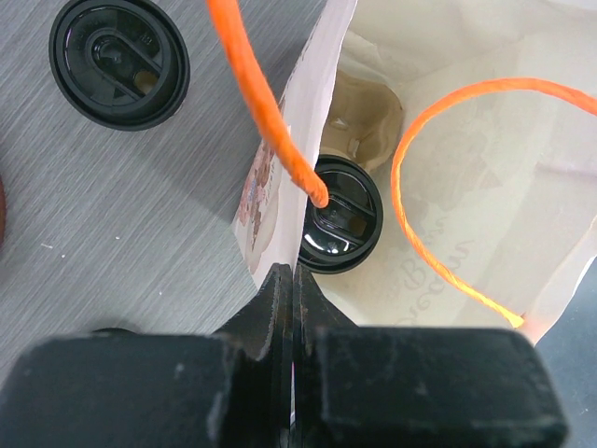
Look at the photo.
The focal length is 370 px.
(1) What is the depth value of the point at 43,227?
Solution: 35.9 cm.
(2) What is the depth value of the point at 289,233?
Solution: 14.1 cm.
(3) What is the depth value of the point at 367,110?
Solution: 36.4 cm.
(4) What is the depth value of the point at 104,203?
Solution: 36.4 cm.
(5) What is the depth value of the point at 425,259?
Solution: 23.9 cm.
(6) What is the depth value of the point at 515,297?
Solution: 17.5 cm.
